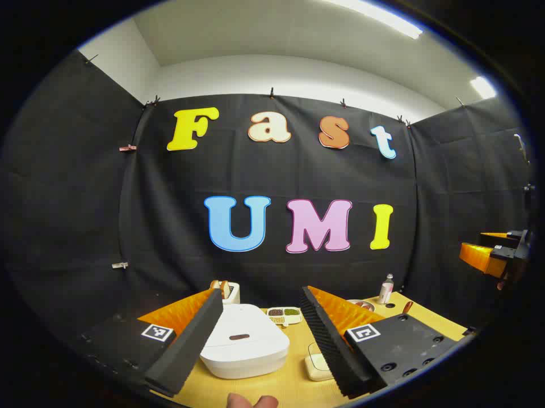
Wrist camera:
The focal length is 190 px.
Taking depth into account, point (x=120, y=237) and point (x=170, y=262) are 0.328 m apart.
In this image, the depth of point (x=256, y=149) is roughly 0.908 m.
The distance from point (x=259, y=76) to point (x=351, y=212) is 1.192 m.
